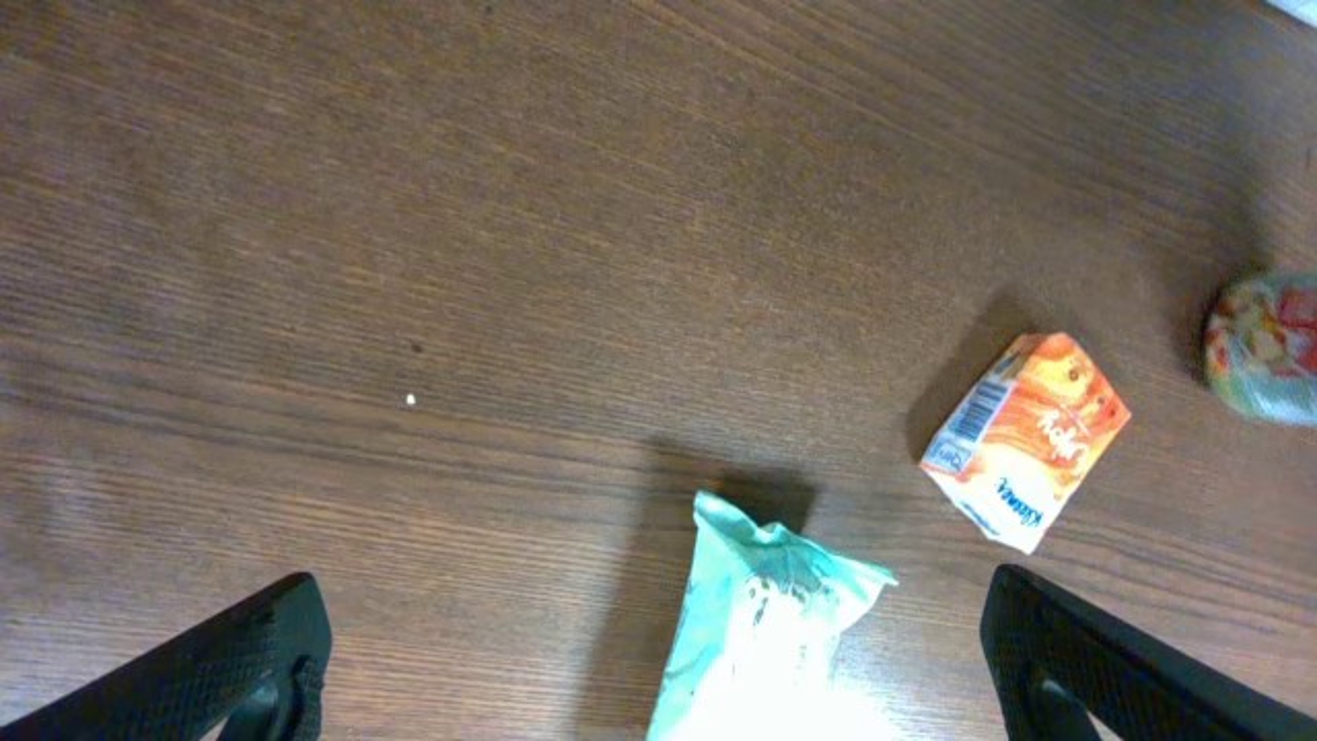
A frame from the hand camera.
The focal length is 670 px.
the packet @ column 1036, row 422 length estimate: 8.0 cm
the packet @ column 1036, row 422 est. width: 5.6 cm
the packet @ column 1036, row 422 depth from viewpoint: 25.8 cm
